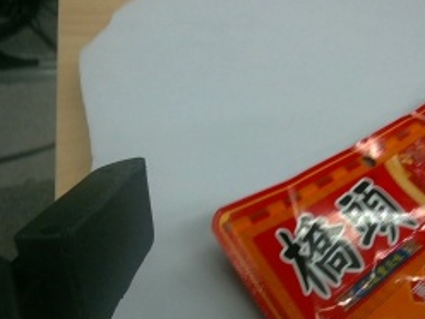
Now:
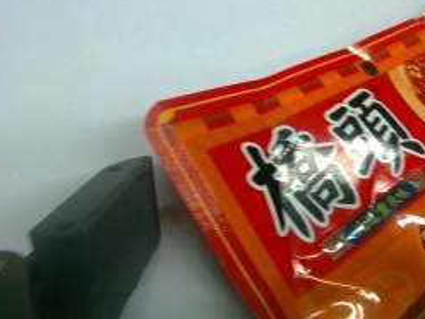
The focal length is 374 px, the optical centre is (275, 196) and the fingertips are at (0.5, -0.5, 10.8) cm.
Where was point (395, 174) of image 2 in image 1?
[391, 243]
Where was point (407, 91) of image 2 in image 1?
[400, 176]
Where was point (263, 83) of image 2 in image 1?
[289, 183]
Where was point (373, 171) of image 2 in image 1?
[374, 242]
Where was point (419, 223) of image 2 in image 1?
[410, 280]
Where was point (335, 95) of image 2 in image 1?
[342, 186]
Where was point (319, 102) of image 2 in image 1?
[331, 192]
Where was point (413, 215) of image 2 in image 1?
[406, 274]
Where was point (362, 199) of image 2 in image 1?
[366, 264]
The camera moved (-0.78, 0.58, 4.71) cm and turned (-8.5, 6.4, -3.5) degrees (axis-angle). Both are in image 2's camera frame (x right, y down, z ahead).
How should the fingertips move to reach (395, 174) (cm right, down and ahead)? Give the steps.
Same point in image 1: (391, 243)
Lens distortion: small
With the camera's turn undone = (391, 243) rotated by (8.5, -6.4, 3.5) degrees = (344, 192)
Disparity in x = 344 - 395 = -51 px
Pixels from centre = 344 - 275 = 69 px
Depth = (focal length * move right - pixels from centre * move ahead) / disparity = (374 * (-0.78) - 69 * 4.71) / (-51) = (-291.72 - 324.99) / (-51) = -616.71 / (-51) = 12.1 cm
Right of the camera = (x - centre x) * depth / focal length = (395 - 275) * 12.1 / 374 = 3.9 cm
Down from the camera = (y - centre y) * depth / focal length = (174 - 196) * 12.1 / 374 = -0.7 cm
From the fingertips = (right, down, depth) - fingertips = (3.9, -0.7, 12.1) - (0.5, -0.5, 10.8) = (3.4, -0.2, 1.3) cm
Between the fingers? maybe
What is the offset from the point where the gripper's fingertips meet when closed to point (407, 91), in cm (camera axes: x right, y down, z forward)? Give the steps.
Same point in image 1: (400, 176)
Lens distortion: small
With the camera's turn undone = (400, 176) rotated by (8.5, -6.4, 3.5) degrees = (359, 127)
Disparity in x = 359 - 407 = -48 px
Pixels from centre = 359 - 275 = 84 px
Depth = (focal length * move right - pixels from centre * move ahead) / disparity = (374 * (-0.78) - 84 * 4.71) / (-48) = (-291.72 - 395.64) / (-48) = -687.36 / (-48) = 14.3 cm
Right of the camera = (x - centre x) * depth / focal length = (407 - 275) * 14.3 / 374 = 5.0 cm
Down from the camera = (y - centre y) * depth / focal length = (91 - 196) * 14.3 / 374 = -4.0 cm
From the fingertips = (right, down, depth) - fingertips = (5.0, -4.0, 14.3) - (0.5, -0.5, 10.8) = (4.5, -3.5, 3.5) cm
Between the fingers? no
